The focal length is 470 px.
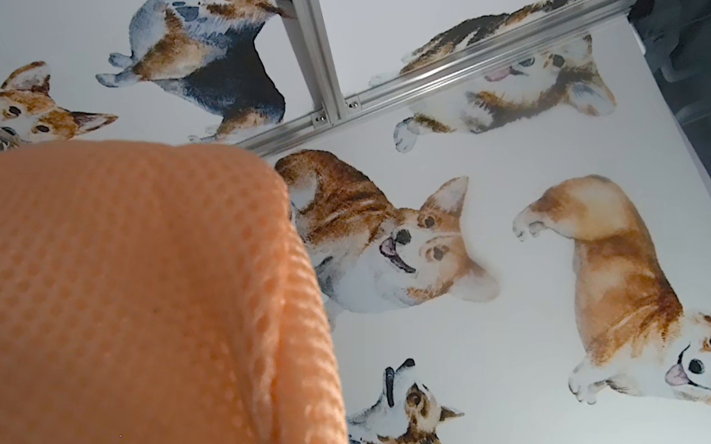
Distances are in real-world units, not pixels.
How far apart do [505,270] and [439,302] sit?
0.117m

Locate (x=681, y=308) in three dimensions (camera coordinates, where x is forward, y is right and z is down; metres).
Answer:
(0.719, 0.497, 0.128)

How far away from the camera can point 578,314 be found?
733mm

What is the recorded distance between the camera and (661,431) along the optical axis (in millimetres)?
669

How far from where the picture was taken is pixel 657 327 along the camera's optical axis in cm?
71.5

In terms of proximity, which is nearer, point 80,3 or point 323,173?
point 80,3

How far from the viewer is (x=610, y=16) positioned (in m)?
0.869

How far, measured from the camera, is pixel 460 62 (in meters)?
0.858

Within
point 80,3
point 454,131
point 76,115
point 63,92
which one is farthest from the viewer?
point 454,131

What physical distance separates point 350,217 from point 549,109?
0.380m

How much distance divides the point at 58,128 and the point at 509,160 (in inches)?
27.35

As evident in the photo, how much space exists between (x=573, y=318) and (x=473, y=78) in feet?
1.382

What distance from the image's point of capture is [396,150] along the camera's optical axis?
2.771 feet

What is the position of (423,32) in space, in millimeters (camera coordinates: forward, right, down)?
(770, 104, -270)

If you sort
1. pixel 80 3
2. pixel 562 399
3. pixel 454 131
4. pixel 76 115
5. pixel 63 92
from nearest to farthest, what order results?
pixel 80 3 → pixel 63 92 → pixel 76 115 → pixel 562 399 → pixel 454 131

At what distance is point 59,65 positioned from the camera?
0.576m

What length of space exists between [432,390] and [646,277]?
372 millimetres

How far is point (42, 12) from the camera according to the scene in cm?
51.1

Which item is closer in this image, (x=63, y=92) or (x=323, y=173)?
(x=63, y=92)

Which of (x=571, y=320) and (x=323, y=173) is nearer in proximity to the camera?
(x=571, y=320)

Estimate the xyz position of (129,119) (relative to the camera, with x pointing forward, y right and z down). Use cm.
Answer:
(70.0, -33.5, -13.7)

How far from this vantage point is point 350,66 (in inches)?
30.45

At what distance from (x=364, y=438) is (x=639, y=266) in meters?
0.504
